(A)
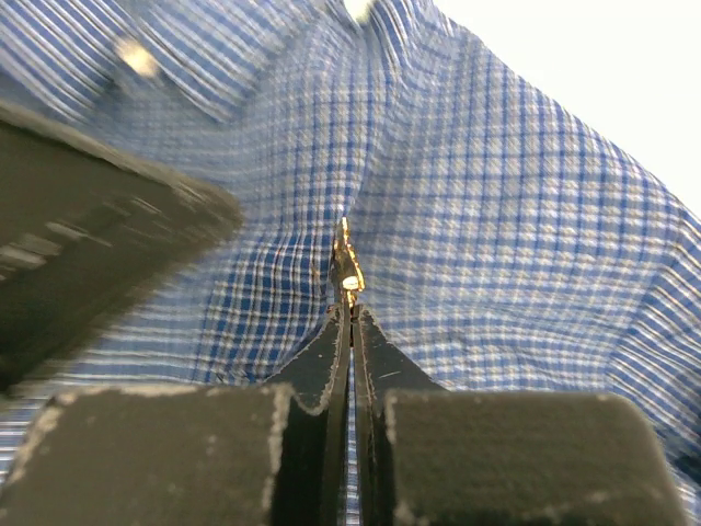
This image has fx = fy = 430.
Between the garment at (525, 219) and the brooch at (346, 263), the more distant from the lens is the garment.
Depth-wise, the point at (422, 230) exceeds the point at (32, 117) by 87 millimeters.
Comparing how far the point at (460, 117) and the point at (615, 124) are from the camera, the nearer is the point at (460, 117).
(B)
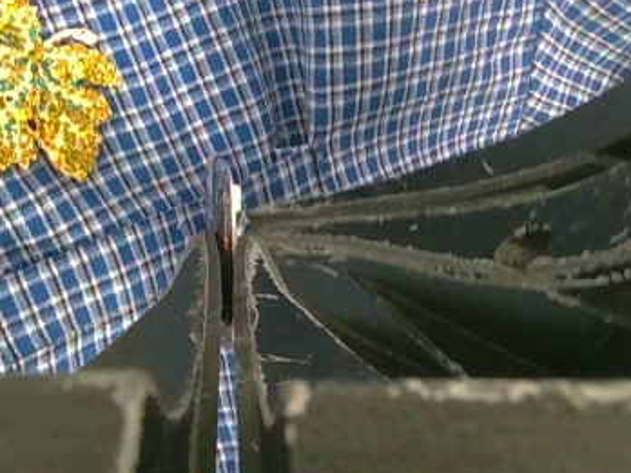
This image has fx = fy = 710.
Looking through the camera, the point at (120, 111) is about 158 millimeters away.
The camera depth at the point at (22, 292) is 148 millimeters.
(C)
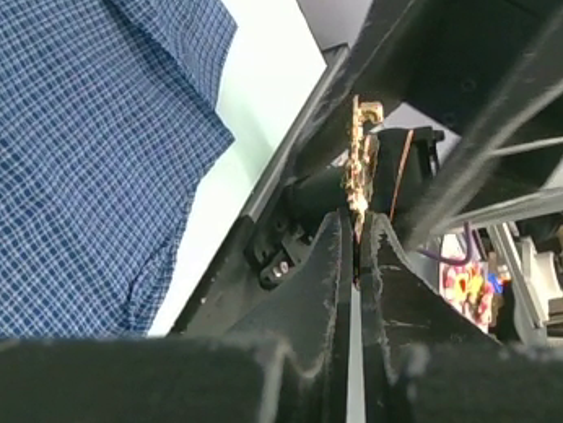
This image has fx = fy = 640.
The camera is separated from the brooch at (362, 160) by 149 millimeters.
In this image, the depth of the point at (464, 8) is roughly 194 millimeters.
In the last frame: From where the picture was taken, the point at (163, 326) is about 425 millimeters away.
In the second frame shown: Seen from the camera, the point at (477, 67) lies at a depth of 193 millimeters.
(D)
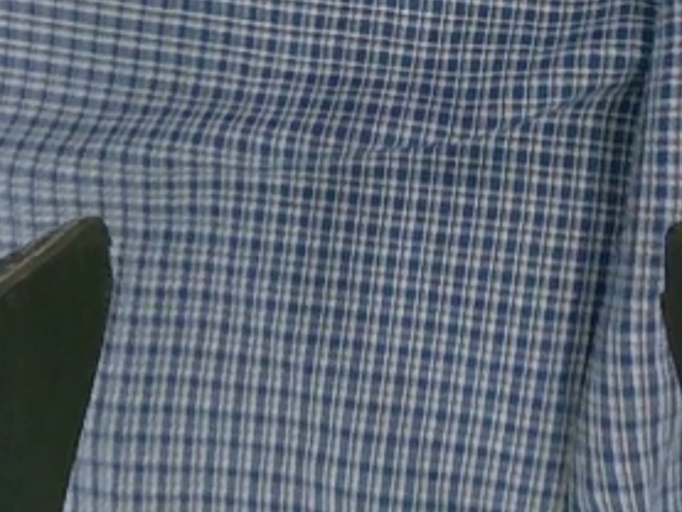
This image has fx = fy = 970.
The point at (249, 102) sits 298 millimeters from the camera.
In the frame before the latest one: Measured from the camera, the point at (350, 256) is 116 millimeters away.
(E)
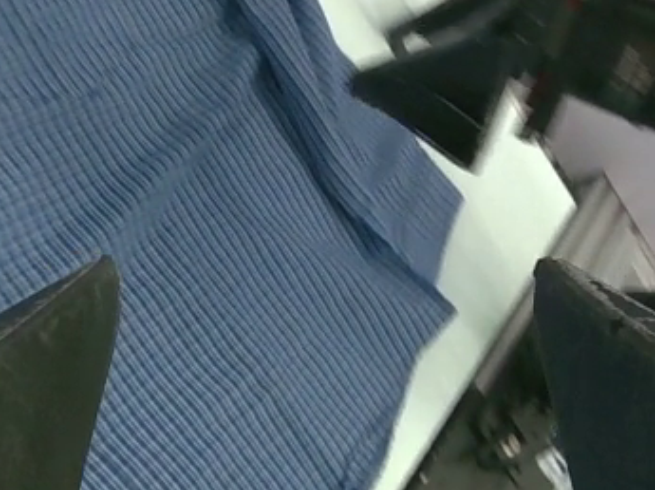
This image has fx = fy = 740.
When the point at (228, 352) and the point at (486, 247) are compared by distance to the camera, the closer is the point at (228, 352).
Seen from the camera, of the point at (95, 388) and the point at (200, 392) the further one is the point at (200, 392).
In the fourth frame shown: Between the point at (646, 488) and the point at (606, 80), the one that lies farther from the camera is the point at (606, 80).
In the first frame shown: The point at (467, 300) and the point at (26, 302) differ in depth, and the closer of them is the point at (26, 302).
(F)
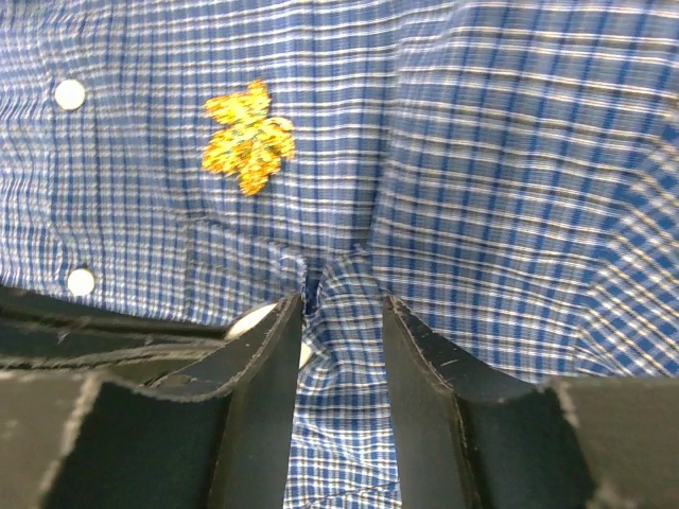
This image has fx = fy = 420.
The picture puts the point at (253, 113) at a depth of 168 millimeters.
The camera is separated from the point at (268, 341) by 99 millimeters.
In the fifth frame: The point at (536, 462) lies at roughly 632 millimeters from the camera.
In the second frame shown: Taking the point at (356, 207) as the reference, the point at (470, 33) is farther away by 43 millimeters.
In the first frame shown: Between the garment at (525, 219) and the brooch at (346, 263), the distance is 76 millimeters.
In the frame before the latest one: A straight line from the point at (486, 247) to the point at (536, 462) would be 187 millimeters long.
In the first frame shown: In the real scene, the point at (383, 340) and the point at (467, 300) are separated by 80 millimeters, point to point.
